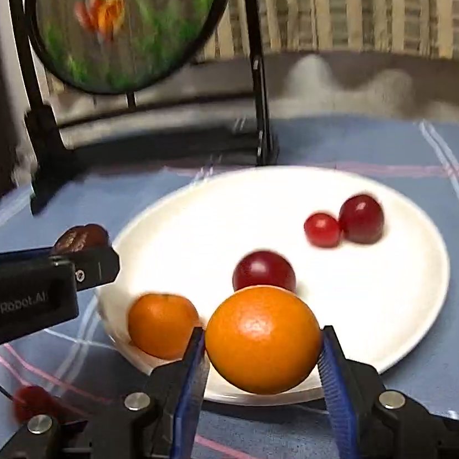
1. Suppose the large dark fruit @ (361, 216) leans over sideways onto the orange @ (262, 337). Which side of the large dark fruit @ (361, 216) should be propped, left or right, camera's view?
1) right
2) left
2) left
2. Would a coin placed midway between the large dark fruit @ (361, 216) and the orange @ (262, 337) be on the right of the orange @ (262, 337) in the photo?
1) no
2) yes
2) yes
3. If one sentence says the white plate @ (382, 294) is not left of centre and another says the white plate @ (382, 294) is not right of centre, which sentence is correct, the first or the second?
1) the first
2) the second
1) the first
